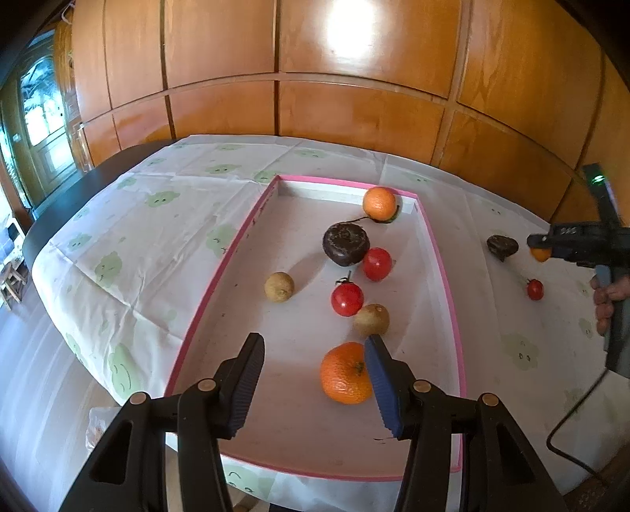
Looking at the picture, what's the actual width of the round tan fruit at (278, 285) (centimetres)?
About 2.3 centimetres, judging by the image.
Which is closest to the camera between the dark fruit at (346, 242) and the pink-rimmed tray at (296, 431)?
the pink-rimmed tray
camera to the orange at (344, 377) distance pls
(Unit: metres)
0.127 metres, roughly.
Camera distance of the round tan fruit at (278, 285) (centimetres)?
I'd estimate 18.4 centimetres.
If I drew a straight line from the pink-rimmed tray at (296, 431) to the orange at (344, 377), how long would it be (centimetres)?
roughly 5.1 centimetres
